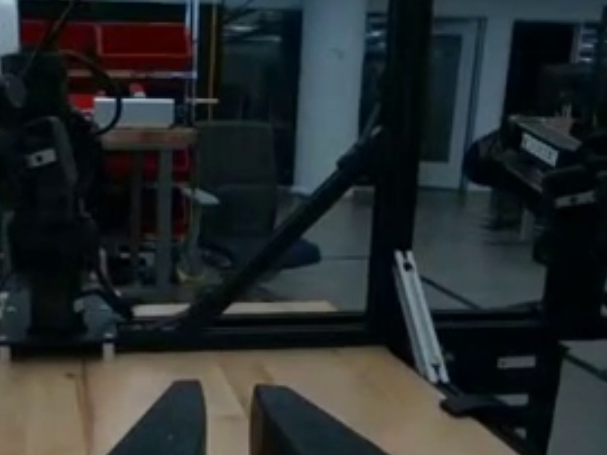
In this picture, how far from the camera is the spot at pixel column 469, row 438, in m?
0.622 m
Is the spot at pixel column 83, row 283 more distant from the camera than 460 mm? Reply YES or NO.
YES
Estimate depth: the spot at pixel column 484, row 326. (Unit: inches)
34.0 in
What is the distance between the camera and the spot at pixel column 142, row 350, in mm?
773 mm
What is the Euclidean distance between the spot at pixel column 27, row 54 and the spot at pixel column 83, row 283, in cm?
26.9 cm
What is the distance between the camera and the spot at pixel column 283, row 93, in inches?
211.2 in
